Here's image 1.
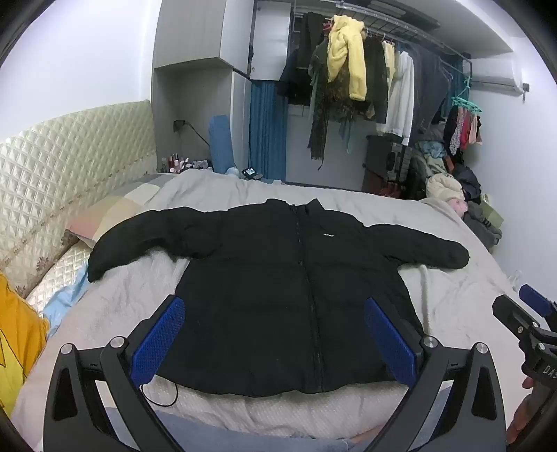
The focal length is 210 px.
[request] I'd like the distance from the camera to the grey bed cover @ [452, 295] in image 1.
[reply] roughly 18.7 inches
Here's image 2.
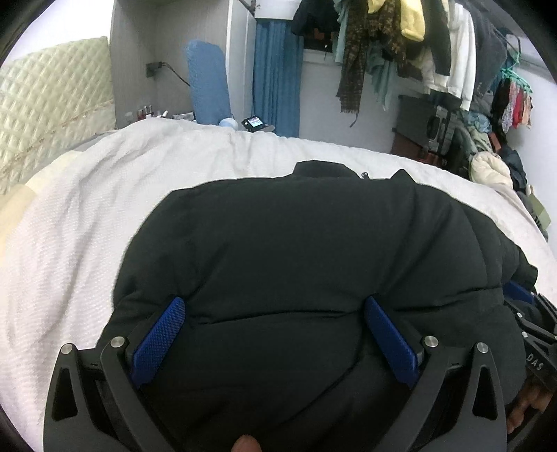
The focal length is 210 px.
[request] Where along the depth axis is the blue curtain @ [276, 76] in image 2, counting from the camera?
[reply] roughly 55.7 inches
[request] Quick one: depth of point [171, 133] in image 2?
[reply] roughly 20.1 inches
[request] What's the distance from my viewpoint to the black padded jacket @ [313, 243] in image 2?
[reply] roughly 4.5 inches
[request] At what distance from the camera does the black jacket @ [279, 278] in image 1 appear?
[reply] roughly 19.0 inches
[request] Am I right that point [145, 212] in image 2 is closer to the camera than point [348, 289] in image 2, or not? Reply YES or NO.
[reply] NO
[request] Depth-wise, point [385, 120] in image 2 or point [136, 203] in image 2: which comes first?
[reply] point [136, 203] in image 2
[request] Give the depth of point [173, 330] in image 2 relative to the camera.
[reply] roughly 3.6 inches
